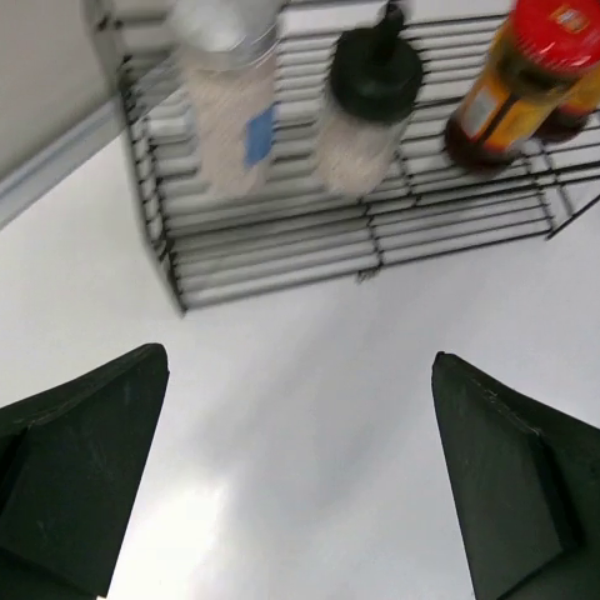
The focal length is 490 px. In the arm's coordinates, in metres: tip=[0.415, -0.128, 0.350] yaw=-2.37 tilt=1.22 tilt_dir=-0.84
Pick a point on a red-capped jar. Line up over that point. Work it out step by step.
Red-capped jar: pixel (550, 43)
Spot straight below the gripper: (271, 439)
Gap right in the image ≈ 0.153 m
Gap up in the image ≈ 0.210 m
Image right, in the arm's axes = (cos(yaw), sin(yaw)) = (cos(-2.37), sin(-2.37)) = (-0.717, -0.697)
Image up, in the arm's axes = (-sin(yaw), cos(yaw)) = (0.697, -0.717)
Move = gap right × image right + gap up × image up = 0.153 × (-0.717, -0.697) + 0.210 × (0.697, -0.717) = (0.037, -0.257) m
Target = tip + move = (0.415, -0.128) + (0.037, -0.257) = (0.452, -0.385) m
Length of the move = √(0.037² + (-0.257)²) = 0.260 m
Lined up already (within 0.02 m)? 0.260 ≥ 0.02, so no
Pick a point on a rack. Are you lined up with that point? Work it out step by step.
Rack: pixel (295, 234)
Spot straight below the gripper: (271, 439)
Gap right in the image ≈ 0.019 m
Gap up in the image ≈ 0.215 m
Image right, in the arm's axes = (cos(yaw), sin(yaw)) = (cos(-2.37), sin(-2.37)) = (-0.717, -0.697)
Image up, in the arm's axes = (-sin(yaw), cos(yaw)) = (0.697, -0.717)
Move = gap right × image right + gap up × image up = 0.019 × (-0.717, -0.697) + 0.215 × (0.697, -0.717) = (0.136, -0.167) m
Target = tip + move = (0.415, -0.128) + (0.136, -0.167) = (0.551, -0.295) m
Length of the move = √(0.136² + (-0.167)²) = 0.215 m
Lined up (within 0.02 m)? 0.215 ≥ 0.02, so no
